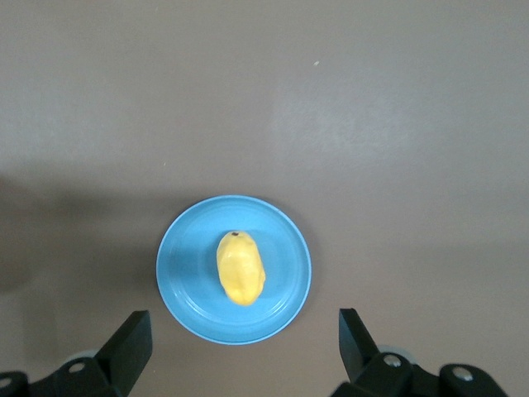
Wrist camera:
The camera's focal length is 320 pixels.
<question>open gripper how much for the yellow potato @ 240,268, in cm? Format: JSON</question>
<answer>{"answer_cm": 5.1}</answer>
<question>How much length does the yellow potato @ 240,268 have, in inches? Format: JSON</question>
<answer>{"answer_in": 3.4}</answer>
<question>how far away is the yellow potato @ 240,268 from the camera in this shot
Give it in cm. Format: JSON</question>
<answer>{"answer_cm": 36.3}</answer>
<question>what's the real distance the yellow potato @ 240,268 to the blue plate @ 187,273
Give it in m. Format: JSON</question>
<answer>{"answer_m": 0.099}</answer>
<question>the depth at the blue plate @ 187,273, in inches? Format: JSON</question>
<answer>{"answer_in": 16.6}</answer>
